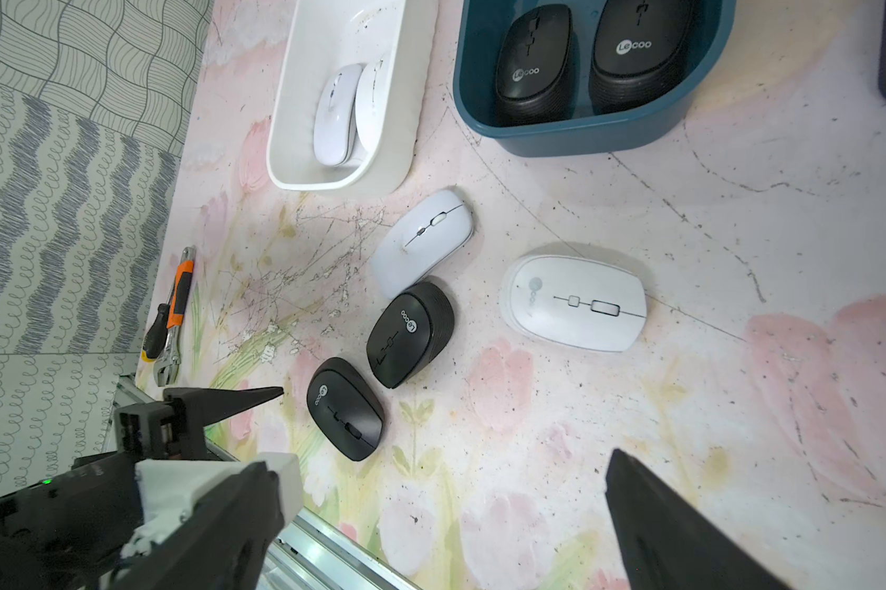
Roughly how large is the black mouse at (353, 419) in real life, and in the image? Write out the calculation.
Real size: about 8.9 cm
Edge pixels: (316, 370), (375, 448)
Size in pixels = sqrt((375 - 316)^2 + (448 - 370)^2) = 98 px
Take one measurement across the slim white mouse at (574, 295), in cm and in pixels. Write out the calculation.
Real size: about 5.6 cm
Edge pixels: (564, 344), (583, 258)
Size in pixels = sqrt((583 - 564)^2 + (344 - 258)^2) = 88 px
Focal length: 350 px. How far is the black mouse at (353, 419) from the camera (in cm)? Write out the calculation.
Distance from the camera = focal length * real size / size in pixels = 350 * 8.9 / 98 = 31.8 cm
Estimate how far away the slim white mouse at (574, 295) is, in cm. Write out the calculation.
Distance from the camera = focal length * real size / size in pixels = 350 * 5.6 / 88 = 22.3 cm
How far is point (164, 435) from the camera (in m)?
0.21
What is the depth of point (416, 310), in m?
0.30
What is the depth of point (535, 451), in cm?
26.1
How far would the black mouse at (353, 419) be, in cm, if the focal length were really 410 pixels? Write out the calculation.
Distance from the camera = focal length * real size / size in pixels = 410 * 8.9 / 98 = 37.2 cm
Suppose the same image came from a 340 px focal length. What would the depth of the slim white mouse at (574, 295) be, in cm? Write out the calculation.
Distance from the camera = focal length * real size / size in pixels = 340 * 5.6 / 88 = 21.6 cm
